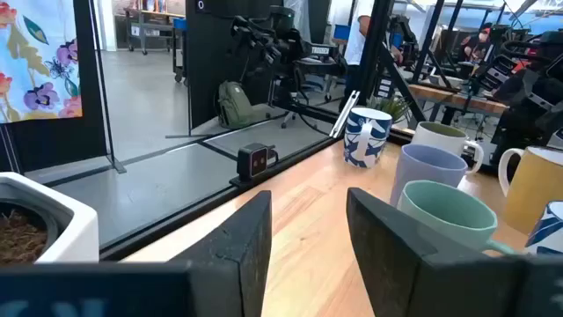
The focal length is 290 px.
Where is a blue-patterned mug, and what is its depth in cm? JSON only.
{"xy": [368, 123], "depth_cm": 58.6}
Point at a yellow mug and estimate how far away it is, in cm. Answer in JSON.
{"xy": [534, 188], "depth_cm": 43.4}
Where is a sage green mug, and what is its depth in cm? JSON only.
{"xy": [435, 202], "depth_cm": 32.9}
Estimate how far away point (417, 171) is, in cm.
41.9
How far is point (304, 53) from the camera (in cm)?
104.7
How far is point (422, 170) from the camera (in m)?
0.411
